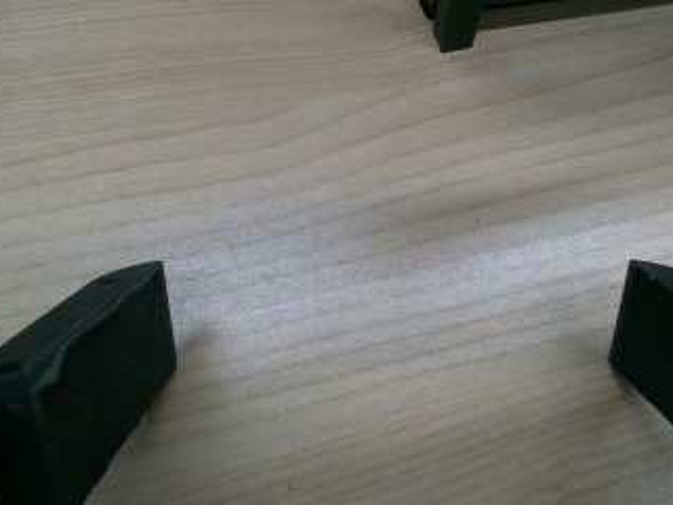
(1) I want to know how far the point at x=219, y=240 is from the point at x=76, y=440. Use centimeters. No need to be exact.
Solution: I'd say 9 centimeters.
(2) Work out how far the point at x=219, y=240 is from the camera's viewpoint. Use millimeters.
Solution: Roughly 146 millimeters from the viewpoint.
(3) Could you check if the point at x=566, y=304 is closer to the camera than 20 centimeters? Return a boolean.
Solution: true
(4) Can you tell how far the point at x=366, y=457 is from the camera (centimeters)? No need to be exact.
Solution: It's roughly 12 centimeters from the lens.
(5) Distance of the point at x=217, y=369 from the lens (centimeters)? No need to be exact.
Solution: Maybe 13 centimeters.
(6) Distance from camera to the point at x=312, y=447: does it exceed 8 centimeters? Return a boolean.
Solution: true
